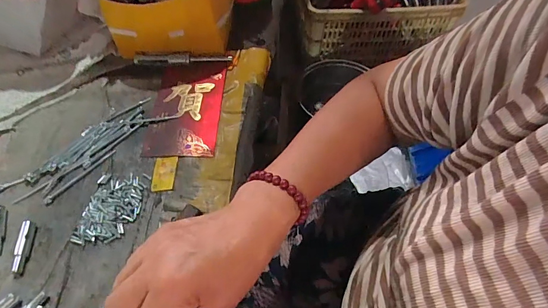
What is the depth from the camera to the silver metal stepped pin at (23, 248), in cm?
34.3
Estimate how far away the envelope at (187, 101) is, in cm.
45.1
